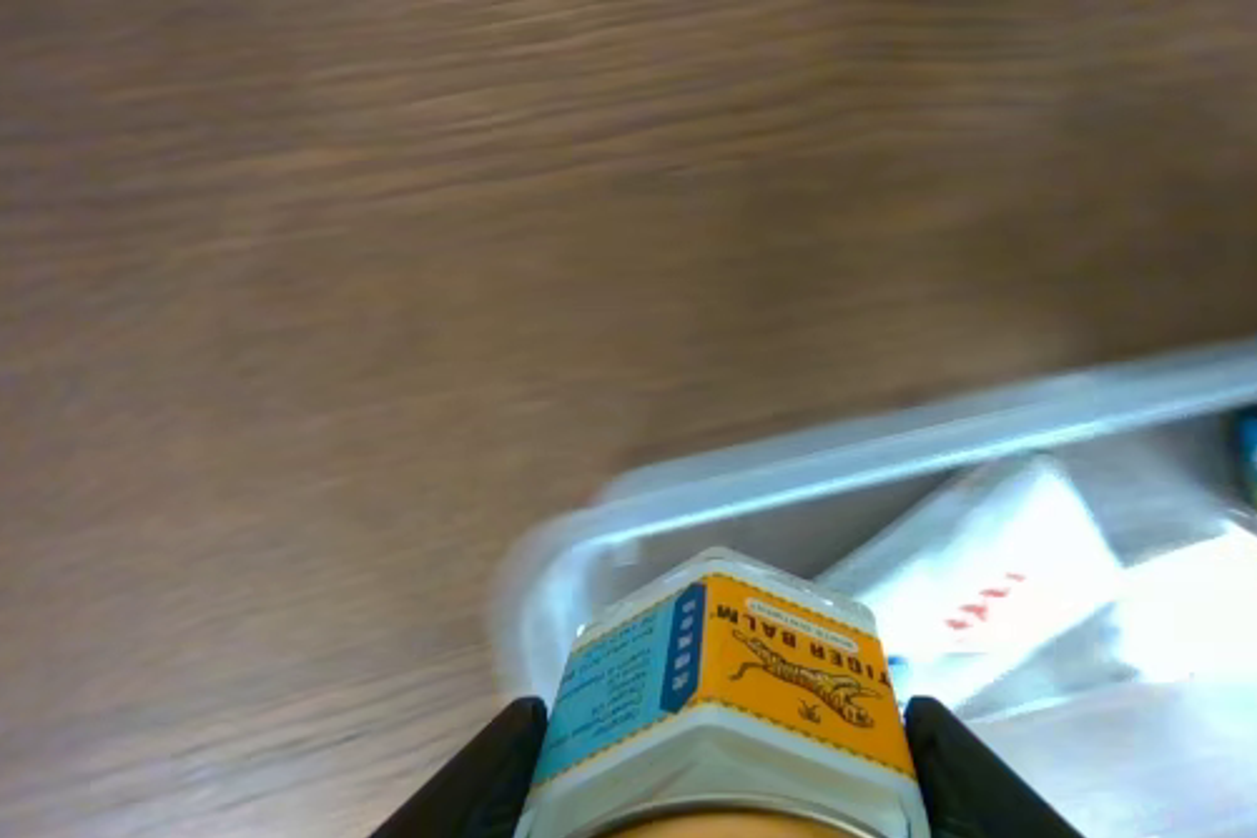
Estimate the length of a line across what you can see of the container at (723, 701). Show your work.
True size ≈ 3.7 cm
Edge pixels: (550, 718), (893, 706)
Apparent size = √((893 − 550)² + (718 − 706)²) = 343 px
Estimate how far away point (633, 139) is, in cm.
24.0
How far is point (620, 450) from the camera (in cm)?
25.2
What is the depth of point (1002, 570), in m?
0.235
